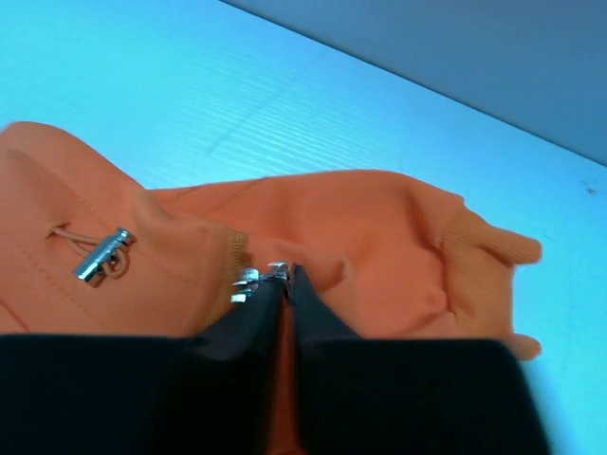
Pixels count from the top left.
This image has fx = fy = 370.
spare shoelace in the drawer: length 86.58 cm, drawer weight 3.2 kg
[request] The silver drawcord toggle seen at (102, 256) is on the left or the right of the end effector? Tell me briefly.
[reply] The silver drawcord toggle seen at (102, 256)? left.
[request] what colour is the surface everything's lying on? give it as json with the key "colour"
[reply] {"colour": "blue"}
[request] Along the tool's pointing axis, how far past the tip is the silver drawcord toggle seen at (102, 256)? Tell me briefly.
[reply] The silver drawcord toggle seen at (102, 256): 21 mm.
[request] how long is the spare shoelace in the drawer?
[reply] 86.58 cm
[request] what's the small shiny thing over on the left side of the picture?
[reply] a silver drawcord toggle
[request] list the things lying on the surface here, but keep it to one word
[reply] garment
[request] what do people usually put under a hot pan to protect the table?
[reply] a trivet
